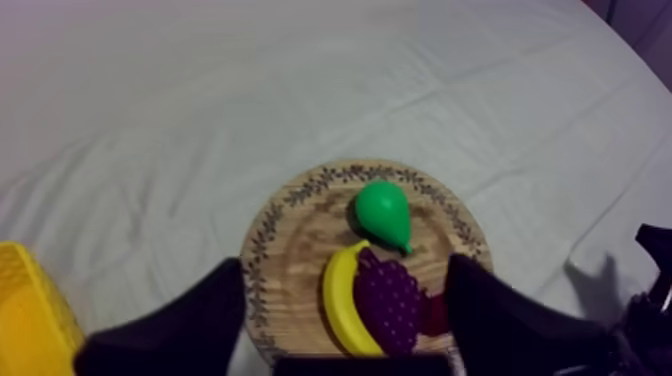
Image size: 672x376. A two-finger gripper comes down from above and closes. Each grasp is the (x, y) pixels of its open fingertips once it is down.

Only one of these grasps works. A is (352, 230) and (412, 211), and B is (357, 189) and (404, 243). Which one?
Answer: A

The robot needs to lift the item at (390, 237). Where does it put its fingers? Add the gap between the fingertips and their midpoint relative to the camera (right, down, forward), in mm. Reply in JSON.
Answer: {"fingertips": [[353, 230], [412, 212]], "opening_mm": 81, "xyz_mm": [59, 37, 475]}

